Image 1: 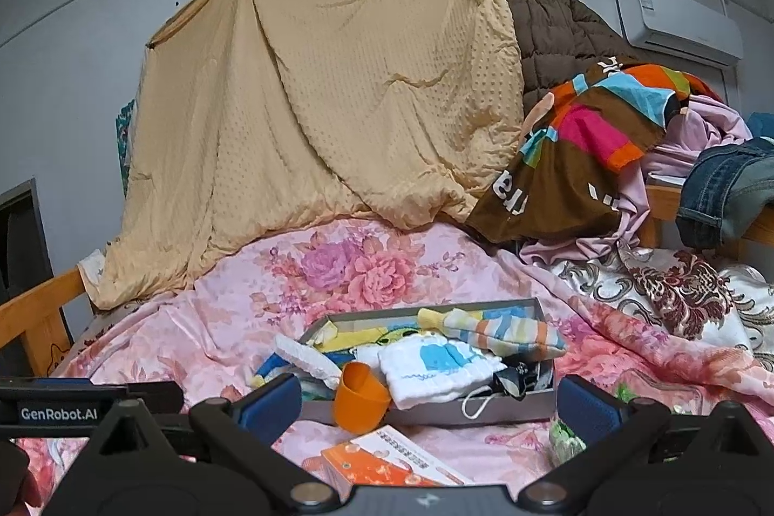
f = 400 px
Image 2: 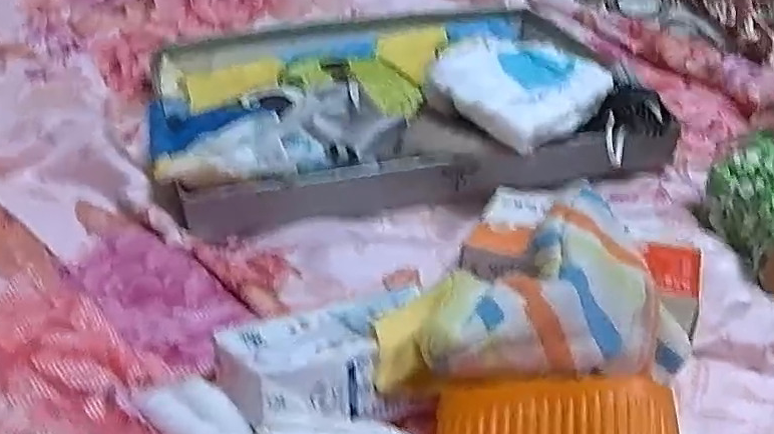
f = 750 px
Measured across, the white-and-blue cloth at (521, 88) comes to 9.8 centimeters.
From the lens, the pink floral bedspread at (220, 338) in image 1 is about 59.9 centimeters away.
